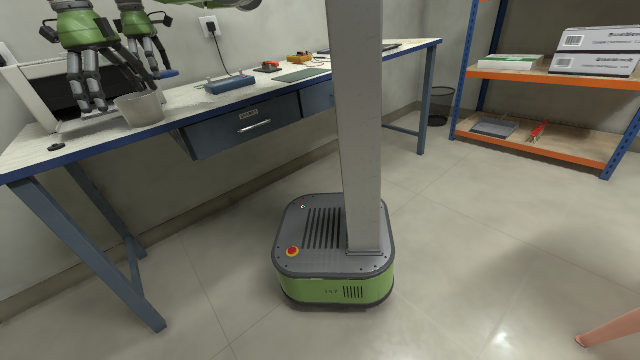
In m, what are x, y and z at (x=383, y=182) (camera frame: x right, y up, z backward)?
(0.416, -0.016, -1.633)

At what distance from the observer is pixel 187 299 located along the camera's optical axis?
1.099 metres

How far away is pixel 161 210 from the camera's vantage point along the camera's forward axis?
1383mm

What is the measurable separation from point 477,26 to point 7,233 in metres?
2.993

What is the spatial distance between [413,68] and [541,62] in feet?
3.216

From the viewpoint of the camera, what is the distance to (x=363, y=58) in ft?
1.734

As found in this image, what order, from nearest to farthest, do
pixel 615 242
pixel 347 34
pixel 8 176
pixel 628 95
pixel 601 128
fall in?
pixel 347 34, pixel 8 176, pixel 615 242, pixel 628 95, pixel 601 128

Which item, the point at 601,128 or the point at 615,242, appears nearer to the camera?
the point at 615,242

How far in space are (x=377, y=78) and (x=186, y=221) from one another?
4.595ft

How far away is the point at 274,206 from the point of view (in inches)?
61.74

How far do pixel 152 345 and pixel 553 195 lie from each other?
2.015 meters

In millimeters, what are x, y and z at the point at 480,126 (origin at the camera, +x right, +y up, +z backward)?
(1219, 406, -1892)

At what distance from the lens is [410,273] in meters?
1.067

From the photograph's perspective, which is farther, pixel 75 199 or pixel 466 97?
pixel 466 97

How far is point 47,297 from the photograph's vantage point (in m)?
1.192

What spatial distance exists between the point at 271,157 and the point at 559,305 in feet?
5.139

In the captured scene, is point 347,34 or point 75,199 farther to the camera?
point 75,199

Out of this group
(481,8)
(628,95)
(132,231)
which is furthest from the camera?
(481,8)

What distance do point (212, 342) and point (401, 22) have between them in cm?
243.1

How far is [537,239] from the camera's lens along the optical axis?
1.127 metres

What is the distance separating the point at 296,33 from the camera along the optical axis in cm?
150.1

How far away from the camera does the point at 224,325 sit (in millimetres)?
982

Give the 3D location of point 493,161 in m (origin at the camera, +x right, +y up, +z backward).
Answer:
(1.165, 0.124, -1.673)
